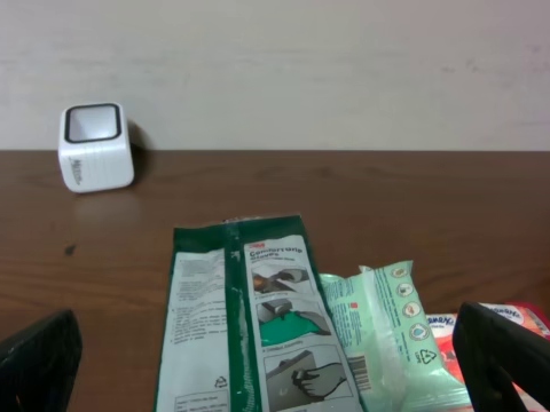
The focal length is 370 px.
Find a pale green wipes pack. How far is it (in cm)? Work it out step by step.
Pixel: (405, 379)
Edge pixels: (347, 357), (428, 327)
Apparent size = √((428 - 347)² + (357 - 327)²) = 86 px
True size ≈ 5.8 cm
Depth = focal length × true size / apparent size = 370 × 5.8 / 86 = 25.0 cm
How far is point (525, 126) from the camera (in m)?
0.591
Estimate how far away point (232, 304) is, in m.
0.296
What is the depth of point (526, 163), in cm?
58.0
